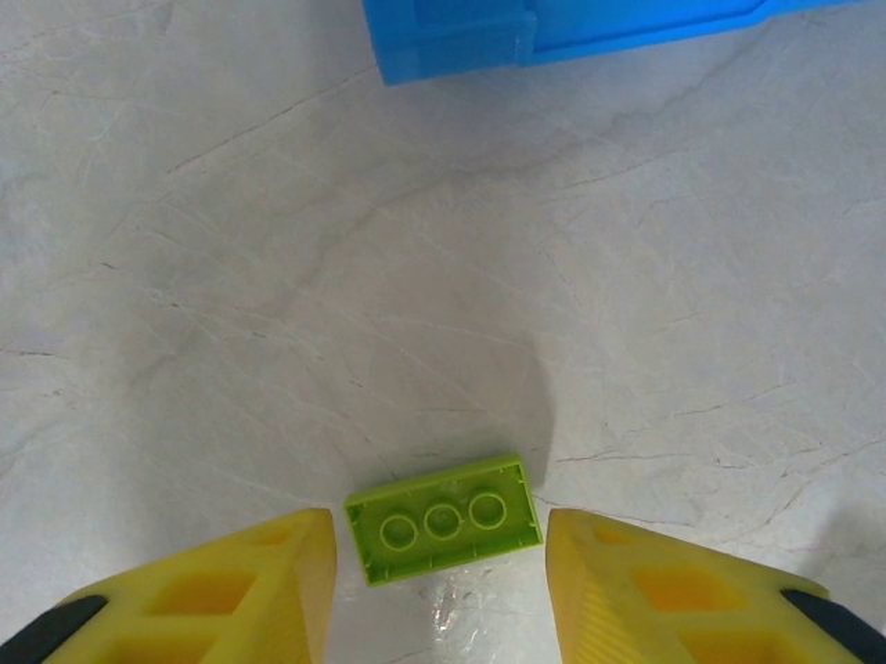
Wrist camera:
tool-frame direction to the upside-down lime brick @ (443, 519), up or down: Down.
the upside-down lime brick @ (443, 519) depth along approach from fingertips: 0.07 metres.
